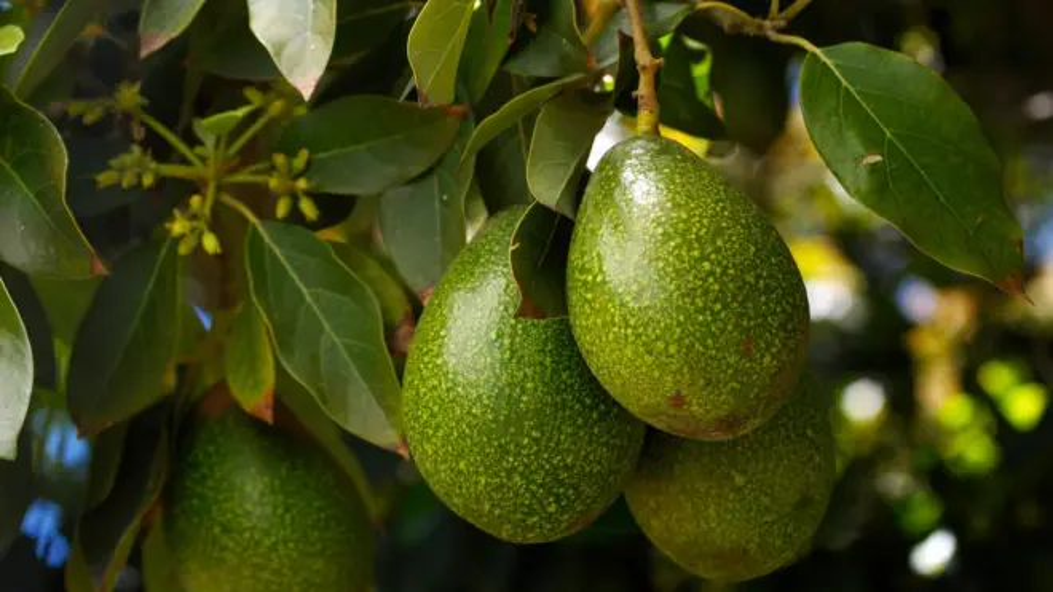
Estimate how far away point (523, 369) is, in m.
0.936
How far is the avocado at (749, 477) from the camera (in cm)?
96.9
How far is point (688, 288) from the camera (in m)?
0.910
